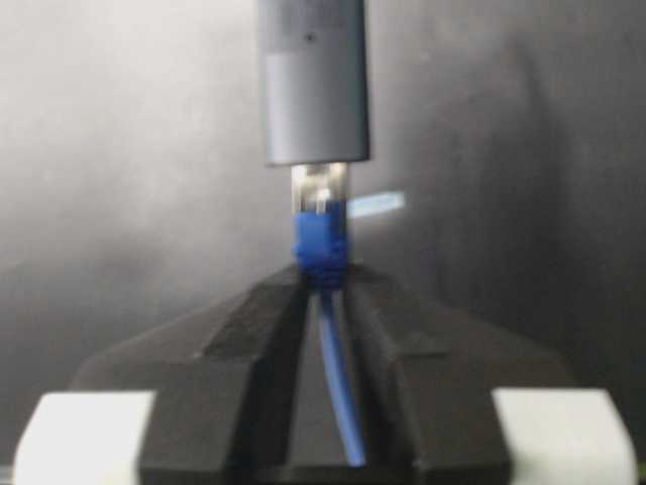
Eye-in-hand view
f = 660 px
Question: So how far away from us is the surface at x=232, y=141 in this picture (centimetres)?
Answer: About 23.8 centimeters

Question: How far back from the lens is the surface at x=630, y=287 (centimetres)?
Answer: About 19.6 centimeters

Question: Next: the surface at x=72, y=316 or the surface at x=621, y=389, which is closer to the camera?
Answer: The surface at x=621, y=389

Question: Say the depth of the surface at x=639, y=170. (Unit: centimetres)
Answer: About 20.5 centimeters

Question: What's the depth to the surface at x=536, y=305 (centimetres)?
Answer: About 20.0 centimeters

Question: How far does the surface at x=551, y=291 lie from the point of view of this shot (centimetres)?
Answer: About 20.0 centimeters

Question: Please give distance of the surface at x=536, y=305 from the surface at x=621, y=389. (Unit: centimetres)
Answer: About 3.3 centimeters

